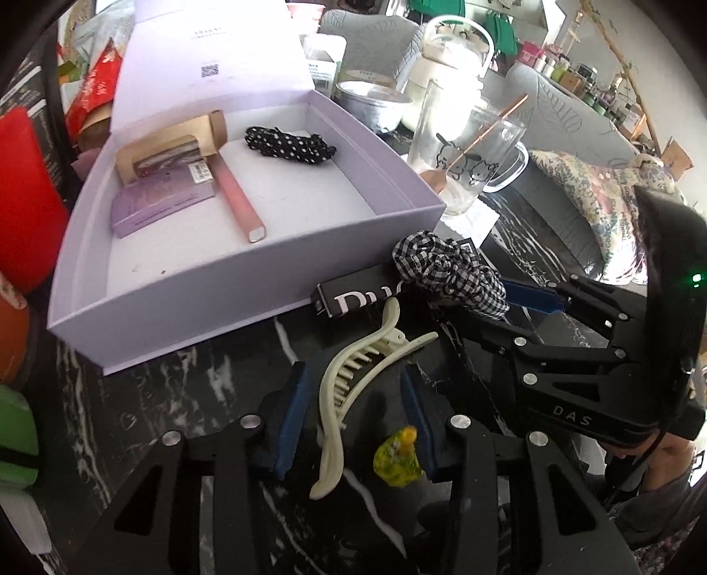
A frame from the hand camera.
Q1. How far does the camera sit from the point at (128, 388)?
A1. Roughly 4.3 in

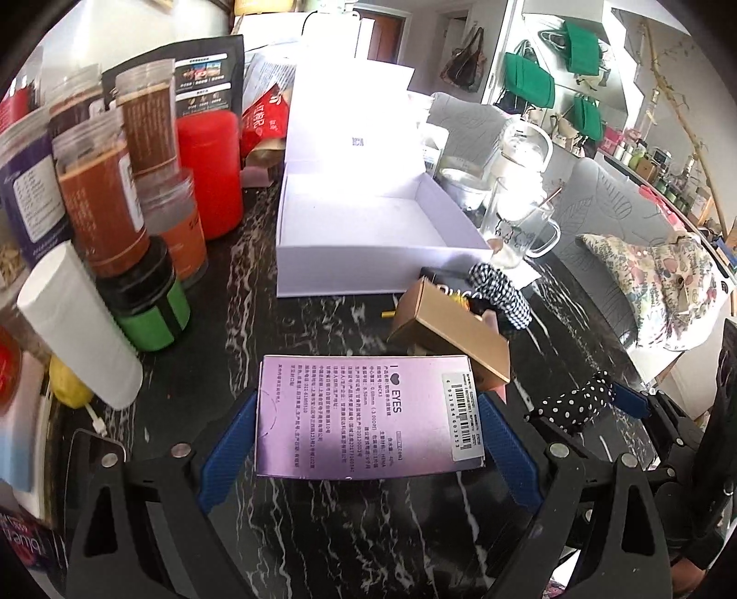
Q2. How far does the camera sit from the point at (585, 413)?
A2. Roughly 5.2 in

